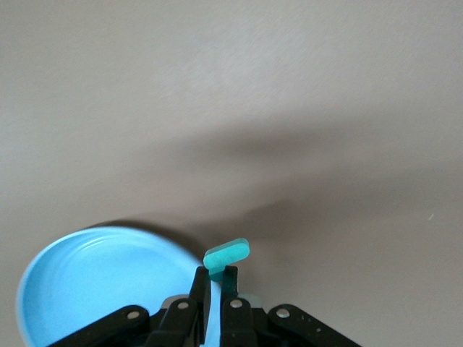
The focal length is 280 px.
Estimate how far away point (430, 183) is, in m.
0.231
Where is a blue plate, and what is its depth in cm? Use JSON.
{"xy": [86, 282], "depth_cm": 27.0}
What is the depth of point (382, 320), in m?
0.266
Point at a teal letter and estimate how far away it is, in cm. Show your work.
Pixel: (226, 255)
Endpoints: (208, 270), (245, 238)
Apparent size = sqrt((245 - 208)**2 + (270 - 238)**2) = 49 px
Actual size ~ 2.6 cm
Depth = focal length * actual size / apparent size = 280 * 2.6 / 49 = 14.9 cm
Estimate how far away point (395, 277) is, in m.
0.254
